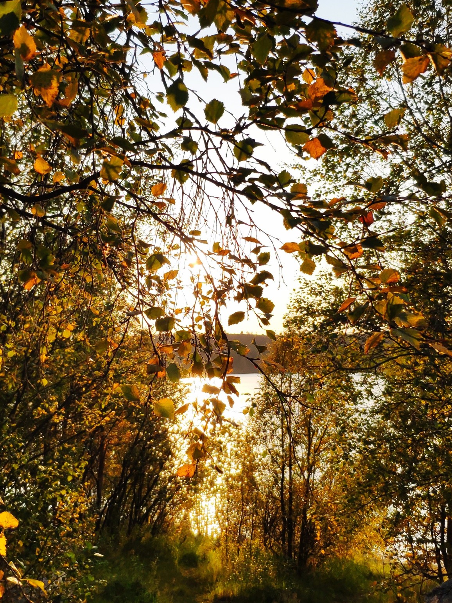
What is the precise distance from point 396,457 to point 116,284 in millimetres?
4408

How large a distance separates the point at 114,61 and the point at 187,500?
48.2 feet

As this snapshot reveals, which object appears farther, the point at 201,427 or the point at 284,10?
the point at 201,427

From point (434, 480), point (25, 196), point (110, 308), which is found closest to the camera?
point (25, 196)

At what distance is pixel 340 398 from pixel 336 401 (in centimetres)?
35

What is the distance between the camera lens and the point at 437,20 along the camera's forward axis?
21.8 feet

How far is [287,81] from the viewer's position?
4.95ft

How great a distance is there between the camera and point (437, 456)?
724 cm

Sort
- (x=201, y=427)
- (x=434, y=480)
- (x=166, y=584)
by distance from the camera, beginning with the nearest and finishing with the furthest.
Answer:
(x=201, y=427) < (x=434, y=480) < (x=166, y=584)

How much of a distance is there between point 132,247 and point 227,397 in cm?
98

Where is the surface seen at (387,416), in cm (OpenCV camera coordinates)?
(204, 144, 801)

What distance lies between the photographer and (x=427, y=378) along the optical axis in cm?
759

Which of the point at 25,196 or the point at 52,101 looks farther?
the point at 25,196

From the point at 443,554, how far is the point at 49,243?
7907 millimetres

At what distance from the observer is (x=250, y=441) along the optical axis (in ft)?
45.4

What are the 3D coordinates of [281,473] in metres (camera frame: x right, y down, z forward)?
(1.19, 3.74, 13.73)

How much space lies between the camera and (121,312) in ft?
23.2

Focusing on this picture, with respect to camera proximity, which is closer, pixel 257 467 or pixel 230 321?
pixel 230 321

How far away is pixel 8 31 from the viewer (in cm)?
105

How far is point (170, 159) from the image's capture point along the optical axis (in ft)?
7.33

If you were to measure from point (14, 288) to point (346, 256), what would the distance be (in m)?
5.13

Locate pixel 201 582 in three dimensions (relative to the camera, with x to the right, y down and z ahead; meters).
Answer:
(-0.50, 5.58, 12.59)

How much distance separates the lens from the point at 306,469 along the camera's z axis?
42.4ft
